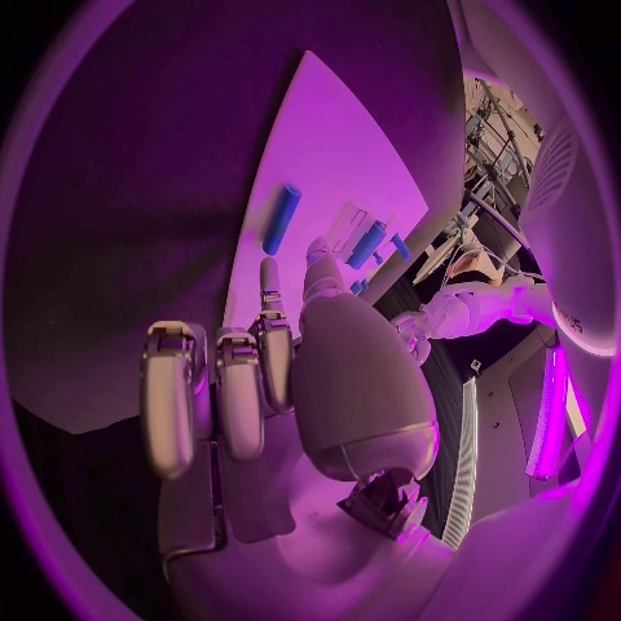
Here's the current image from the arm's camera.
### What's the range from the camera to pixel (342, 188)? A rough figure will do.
150mm.

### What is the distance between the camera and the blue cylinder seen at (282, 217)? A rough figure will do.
120mm.

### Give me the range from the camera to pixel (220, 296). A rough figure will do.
171mm.

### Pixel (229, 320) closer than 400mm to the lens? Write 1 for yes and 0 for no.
1

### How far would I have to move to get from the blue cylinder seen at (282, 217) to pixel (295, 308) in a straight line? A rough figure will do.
179mm.

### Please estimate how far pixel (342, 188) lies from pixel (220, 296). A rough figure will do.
151mm.

